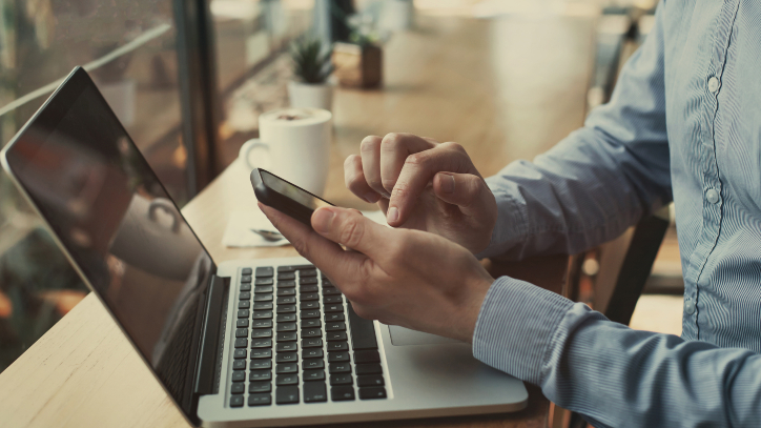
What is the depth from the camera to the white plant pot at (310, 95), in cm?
131.8
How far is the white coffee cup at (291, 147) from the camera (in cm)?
93.8
